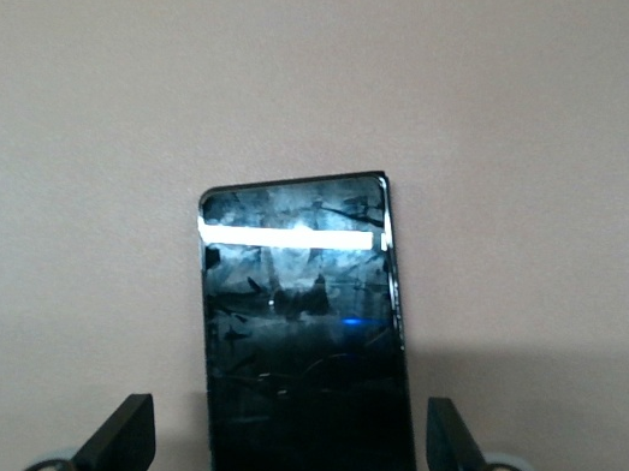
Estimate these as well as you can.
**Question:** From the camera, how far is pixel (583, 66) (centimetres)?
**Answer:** 18.0 centimetres

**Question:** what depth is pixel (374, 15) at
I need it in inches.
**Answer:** 7.5 inches

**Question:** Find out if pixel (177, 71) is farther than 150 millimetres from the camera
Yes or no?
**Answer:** yes

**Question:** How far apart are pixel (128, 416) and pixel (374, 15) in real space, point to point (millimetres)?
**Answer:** 172 millimetres

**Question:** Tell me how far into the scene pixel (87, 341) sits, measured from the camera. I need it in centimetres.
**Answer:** 18.5 centimetres

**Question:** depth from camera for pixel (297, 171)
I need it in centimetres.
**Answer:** 18.6 centimetres

